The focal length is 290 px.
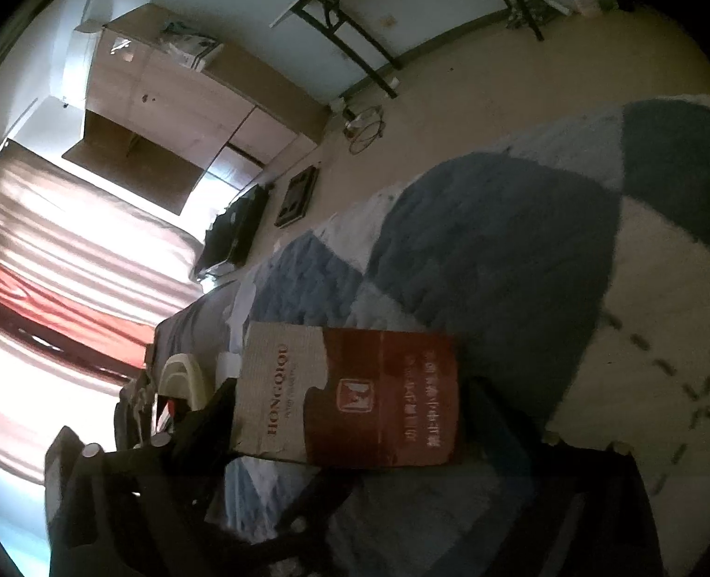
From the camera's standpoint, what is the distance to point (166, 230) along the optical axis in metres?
1.908

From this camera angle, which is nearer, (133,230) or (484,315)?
(484,315)

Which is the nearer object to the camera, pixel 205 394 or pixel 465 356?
pixel 465 356

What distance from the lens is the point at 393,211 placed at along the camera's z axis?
0.632 ft

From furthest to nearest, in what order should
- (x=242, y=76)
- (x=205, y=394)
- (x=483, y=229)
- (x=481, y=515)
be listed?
1. (x=242, y=76)
2. (x=205, y=394)
3. (x=483, y=229)
4. (x=481, y=515)

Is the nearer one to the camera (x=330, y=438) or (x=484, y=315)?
(x=330, y=438)

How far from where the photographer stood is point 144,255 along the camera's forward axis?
1776 mm

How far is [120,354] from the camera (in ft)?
4.550

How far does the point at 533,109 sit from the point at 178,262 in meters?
2.400

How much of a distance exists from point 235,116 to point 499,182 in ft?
5.784

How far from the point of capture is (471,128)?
82.7 cm

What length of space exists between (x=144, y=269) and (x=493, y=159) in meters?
2.280

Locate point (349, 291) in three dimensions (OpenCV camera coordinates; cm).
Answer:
(-0.4, 0.2, 19.7)

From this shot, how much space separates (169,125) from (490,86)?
1.830 meters

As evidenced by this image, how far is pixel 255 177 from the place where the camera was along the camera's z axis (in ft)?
6.104

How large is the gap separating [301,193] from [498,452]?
145.5 centimetres

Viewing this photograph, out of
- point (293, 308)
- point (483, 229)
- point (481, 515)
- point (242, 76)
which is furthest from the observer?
point (242, 76)

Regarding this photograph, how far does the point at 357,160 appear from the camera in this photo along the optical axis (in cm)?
123.9

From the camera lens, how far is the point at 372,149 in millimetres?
1189

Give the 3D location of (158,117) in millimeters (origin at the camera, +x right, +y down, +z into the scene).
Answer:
(-1257, -1115, 1298)

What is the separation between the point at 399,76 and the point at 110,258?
2271 mm

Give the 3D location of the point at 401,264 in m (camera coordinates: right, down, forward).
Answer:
(0.028, -0.015, 0.172)

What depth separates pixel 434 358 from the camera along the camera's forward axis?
0.108 meters
